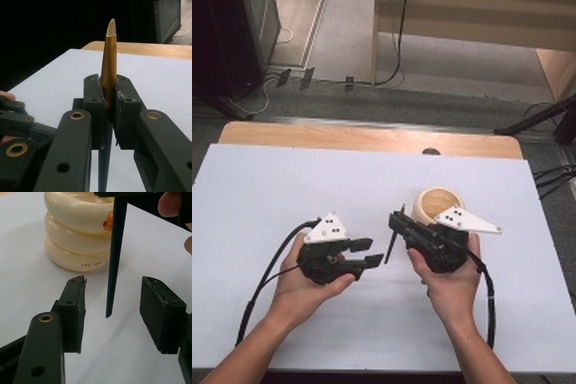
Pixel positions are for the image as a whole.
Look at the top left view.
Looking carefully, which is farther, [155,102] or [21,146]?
[155,102]

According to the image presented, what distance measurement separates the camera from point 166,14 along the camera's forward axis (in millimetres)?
1645

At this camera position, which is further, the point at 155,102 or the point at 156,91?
the point at 156,91

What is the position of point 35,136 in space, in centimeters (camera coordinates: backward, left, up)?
(-14.3, 5.0, -3.3)

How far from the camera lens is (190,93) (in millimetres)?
286

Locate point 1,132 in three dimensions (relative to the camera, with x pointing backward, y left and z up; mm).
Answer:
(-151, 82, -32)

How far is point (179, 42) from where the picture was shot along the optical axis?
1.791 metres

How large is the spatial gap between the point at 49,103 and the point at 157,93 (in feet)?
0.741

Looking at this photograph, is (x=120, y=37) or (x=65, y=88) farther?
(x=120, y=37)

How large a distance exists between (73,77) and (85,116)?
369 mm

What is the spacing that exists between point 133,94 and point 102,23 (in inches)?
59.32

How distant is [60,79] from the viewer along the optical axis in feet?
1.479

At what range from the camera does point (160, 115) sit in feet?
0.256

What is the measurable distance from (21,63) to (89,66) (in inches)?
32.54

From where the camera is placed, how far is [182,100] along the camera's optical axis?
279 mm

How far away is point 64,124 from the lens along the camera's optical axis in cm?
7.1

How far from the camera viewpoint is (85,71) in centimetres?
44.4
